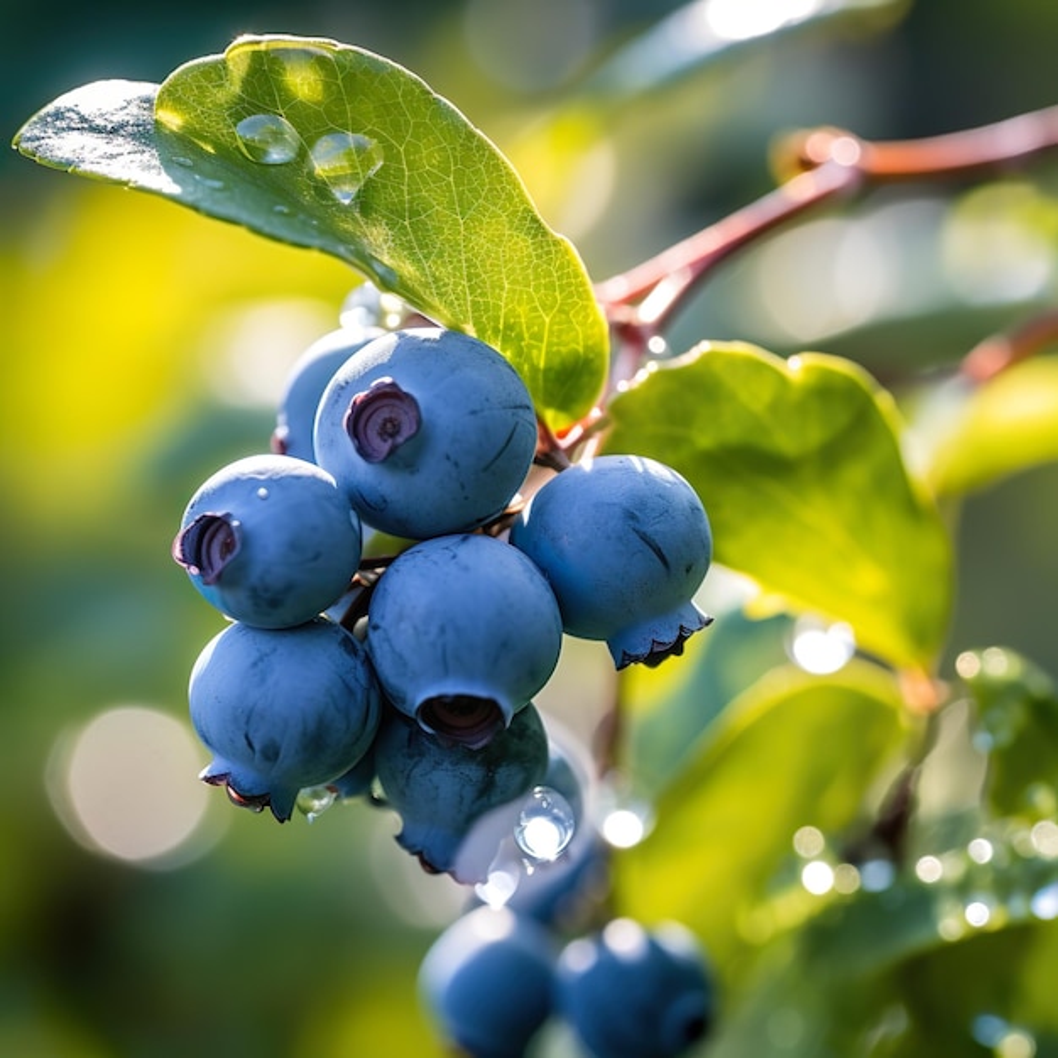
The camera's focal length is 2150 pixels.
Depth reading at the surface at column 367, row 178, in cm? No need to be exact. About 15 centimetres.
If I'm looking through this camera, how far away is the dew drop near column 545, row 825, in cm? No need to be exact. I'd estimate 15 centimetres.
In the actual world, the dew drop near column 545, row 825 is how far from the veined leaf near column 350, row 188, in cm? No need to be exact. Around 5 centimetres, point to point.
How far back from the lens is the blueberry cluster near column 441, row 641, in cm? No need to be exact. It's roughly 14 centimetres from the lens.
